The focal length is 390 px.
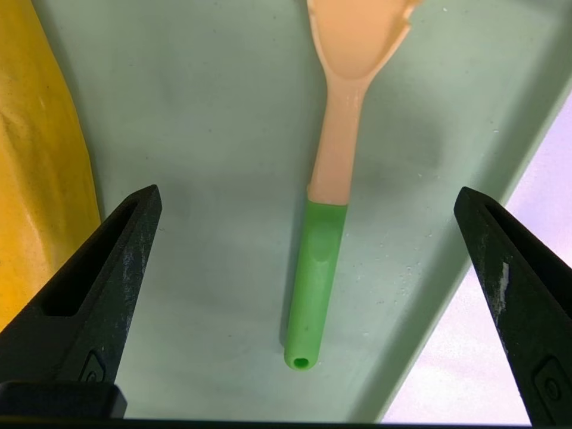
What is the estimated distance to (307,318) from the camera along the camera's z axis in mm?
150

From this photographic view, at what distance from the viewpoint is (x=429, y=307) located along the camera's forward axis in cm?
15.8

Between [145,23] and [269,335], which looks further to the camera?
[269,335]

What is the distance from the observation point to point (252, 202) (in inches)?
5.74

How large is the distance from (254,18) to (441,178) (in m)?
0.087

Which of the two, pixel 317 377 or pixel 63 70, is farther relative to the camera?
pixel 317 377

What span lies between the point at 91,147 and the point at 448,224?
0.448 feet

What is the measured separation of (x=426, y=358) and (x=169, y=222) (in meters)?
0.129

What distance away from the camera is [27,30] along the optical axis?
10.6cm

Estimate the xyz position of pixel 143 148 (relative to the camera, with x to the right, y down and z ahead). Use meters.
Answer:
(-0.051, -0.024, 0.137)

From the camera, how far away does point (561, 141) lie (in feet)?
0.477

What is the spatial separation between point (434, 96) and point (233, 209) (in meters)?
0.082

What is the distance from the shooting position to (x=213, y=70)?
0.129 m

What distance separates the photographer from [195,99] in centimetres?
13.2

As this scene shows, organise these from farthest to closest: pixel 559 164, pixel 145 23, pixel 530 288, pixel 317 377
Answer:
pixel 317 377
pixel 559 164
pixel 145 23
pixel 530 288

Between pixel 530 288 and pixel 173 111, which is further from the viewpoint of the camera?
pixel 173 111

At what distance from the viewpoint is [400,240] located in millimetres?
153

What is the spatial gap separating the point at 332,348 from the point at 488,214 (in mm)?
96

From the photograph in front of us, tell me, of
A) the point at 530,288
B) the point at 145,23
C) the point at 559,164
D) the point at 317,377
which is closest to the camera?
the point at 530,288

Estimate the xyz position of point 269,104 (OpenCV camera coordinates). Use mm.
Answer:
(-6, -38, 133)

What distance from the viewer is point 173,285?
6.20 inches

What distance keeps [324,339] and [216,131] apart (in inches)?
3.89

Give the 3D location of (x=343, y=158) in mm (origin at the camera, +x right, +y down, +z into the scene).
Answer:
(19, -19, 128)
